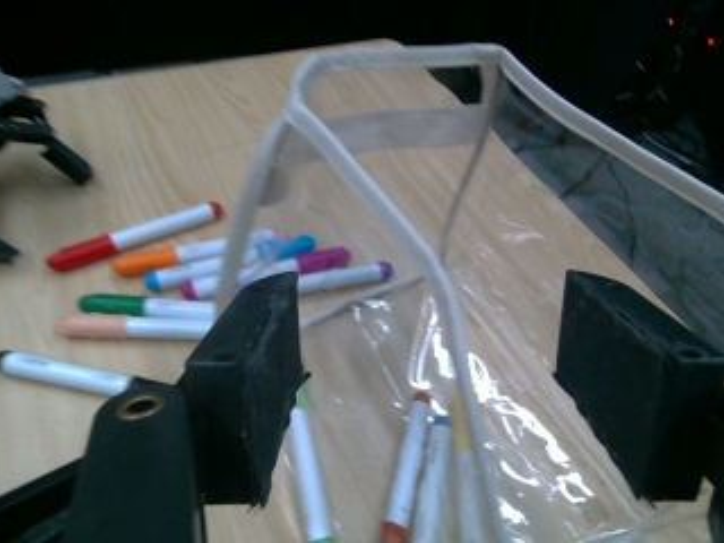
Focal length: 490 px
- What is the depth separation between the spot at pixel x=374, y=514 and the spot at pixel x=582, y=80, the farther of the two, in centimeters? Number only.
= 123.5
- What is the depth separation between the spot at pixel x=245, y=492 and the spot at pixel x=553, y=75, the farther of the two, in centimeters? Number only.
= 150.3
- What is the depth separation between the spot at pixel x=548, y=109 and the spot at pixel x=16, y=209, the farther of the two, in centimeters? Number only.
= 18.0
